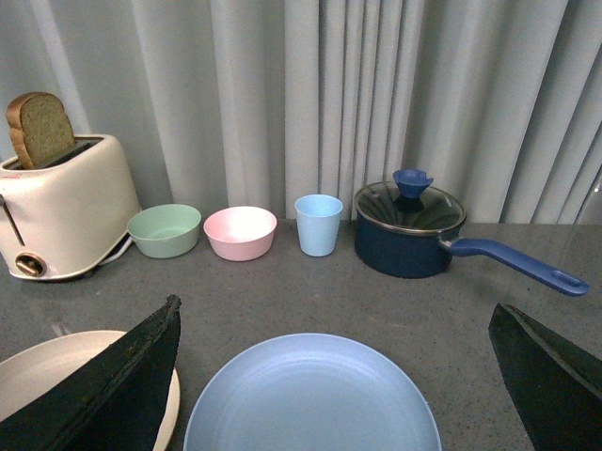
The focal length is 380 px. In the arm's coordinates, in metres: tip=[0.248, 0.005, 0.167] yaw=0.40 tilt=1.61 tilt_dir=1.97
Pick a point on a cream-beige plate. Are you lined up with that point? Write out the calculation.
Cream-beige plate: at (32, 371)
Spot straight below the gripper: below the image
Offset right in the image ≈ -0.300 m
Offset up in the image ≈ 0.200 m
Image right, in the arm's axes = (cos(yaw), sin(yaw)) = (cos(0.40), sin(0.40)) = (0.921, 0.389)
Image up, in the arm's axes = (-sin(yaw), cos(yaw)) = (-0.389, 0.921)
Move = offset right · image right + offset up · image up = -0.300 · (0.921, 0.389) + 0.200 · (-0.389, 0.921) = (-0.354, 0.068) m
New position = tip + move = (0.248, 0.005) + (-0.354, 0.068) = (-0.106, 0.073) m
Length of the move = √((-0.354)² + 0.068²) = 0.360 m
Lined up (within 0.02 m)? 0.360 ≥ 0.02, so no
